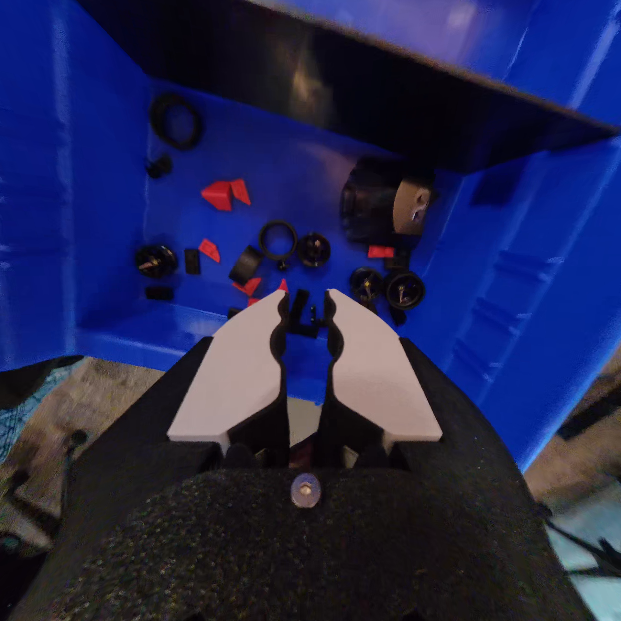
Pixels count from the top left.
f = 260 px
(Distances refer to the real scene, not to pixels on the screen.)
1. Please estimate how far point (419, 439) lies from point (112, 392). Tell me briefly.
They're about 1302mm apart.
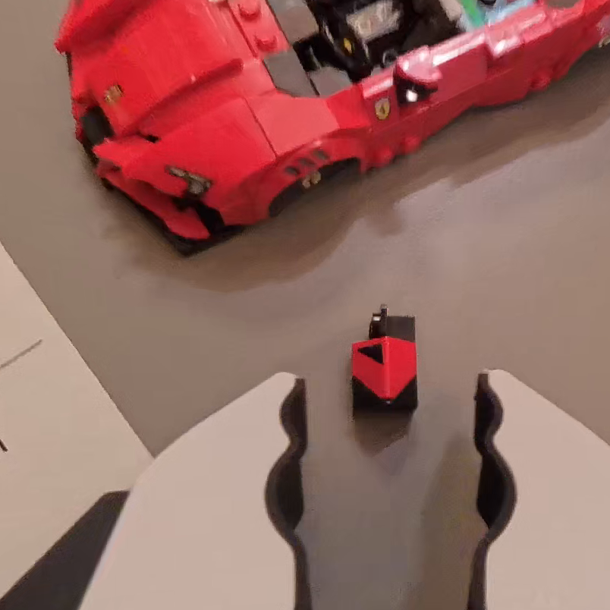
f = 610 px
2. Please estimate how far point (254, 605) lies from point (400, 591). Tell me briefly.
They're about 84mm apart.
